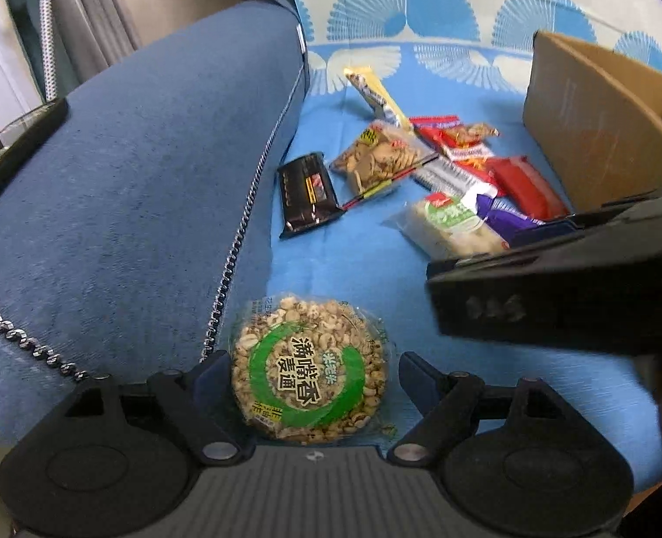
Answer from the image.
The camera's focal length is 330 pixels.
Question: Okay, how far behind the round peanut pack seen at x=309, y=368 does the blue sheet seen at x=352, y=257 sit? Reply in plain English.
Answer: The difference in camera distance, the blue sheet seen at x=352, y=257 minus the round peanut pack seen at x=309, y=368, is 10.5 centimetres.

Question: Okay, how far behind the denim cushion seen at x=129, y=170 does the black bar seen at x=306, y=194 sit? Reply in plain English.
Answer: The difference in camera distance, the black bar seen at x=306, y=194 minus the denim cushion seen at x=129, y=170, is 14.4 centimetres.

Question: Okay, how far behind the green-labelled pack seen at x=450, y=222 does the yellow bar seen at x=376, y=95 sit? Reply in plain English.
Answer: The difference in camera distance, the yellow bar seen at x=376, y=95 minus the green-labelled pack seen at x=450, y=222, is 11.6 centimetres.

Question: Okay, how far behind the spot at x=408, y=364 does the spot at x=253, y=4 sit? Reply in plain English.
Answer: The difference in camera distance, the spot at x=253, y=4 minus the spot at x=408, y=364, is 28.1 centimetres.

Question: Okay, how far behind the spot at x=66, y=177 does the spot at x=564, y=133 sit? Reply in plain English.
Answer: The difference in camera distance, the spot at x=564, y=133 minus the spot at x=66, y=177, is 13.6 centimetres.

